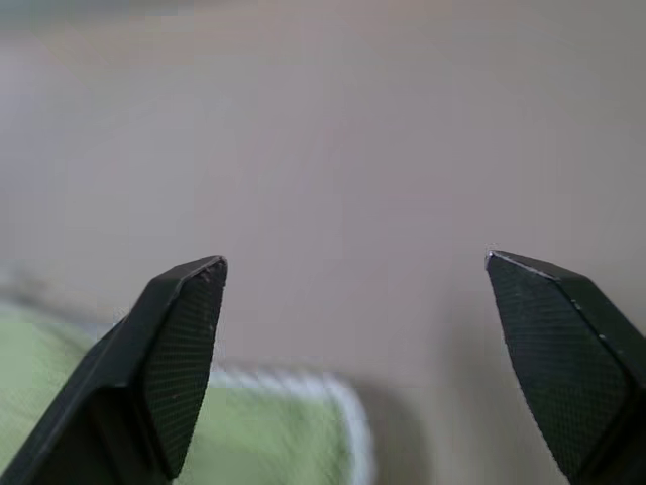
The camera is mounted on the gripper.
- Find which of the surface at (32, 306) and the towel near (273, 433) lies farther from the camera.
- The surface at (32, 306).
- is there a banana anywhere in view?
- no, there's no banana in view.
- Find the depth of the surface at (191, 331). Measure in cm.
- Around 7.6 cm.
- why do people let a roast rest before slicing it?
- resting helps the meat hold on to its juices when it's cut.
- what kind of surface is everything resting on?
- it's a plain, smooth surface in a pale greyish beige.
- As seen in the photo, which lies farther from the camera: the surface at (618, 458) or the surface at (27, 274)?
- The surface at (27, 274).
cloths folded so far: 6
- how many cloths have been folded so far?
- 6 cloths have been folded so far.
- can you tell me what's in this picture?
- two dark gripper fingers are reaching over a plain pale surface, with a green cloth edged in white at the lower left.
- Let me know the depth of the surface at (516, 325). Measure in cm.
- Around 8.7 cm.
